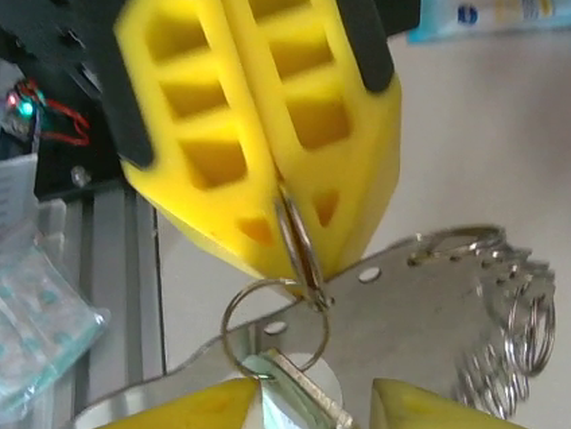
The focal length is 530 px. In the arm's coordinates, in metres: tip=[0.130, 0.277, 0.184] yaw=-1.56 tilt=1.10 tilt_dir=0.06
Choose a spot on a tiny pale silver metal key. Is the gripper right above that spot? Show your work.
Tiny pale silver metal key: at (310, 424)
Going straight down, the gripper lands at: (317, 404)
Gap right in the picture ≈ -0.001 m
Gap up in the picture ≈ -0.003 m
Picture right, in the arm's axes = (cos(yaw), sin(yaw)) = (cos(-1.56), sin(-1.56)) = (0.011, -1.000)
Picture up, in the arm's axes = (-sin(yaw), cos(yaw)) = (1.000, 0.011)
Move = gap right × picture right + gap up × picture up = -0.001 × (0.011, -1.000) + (-0.003) × (1.000, 0.011) = (-0.003, 0.001) m
Target = tip + move = (0.130, 0.277) + (-0.003, 0.001) = (0.127, 0.278) m
Distance to move = √((-0.003)² + 0.001²) = 0.003 m
Lined up (within 0.02 m)? 0.003 < 0.02, so yes
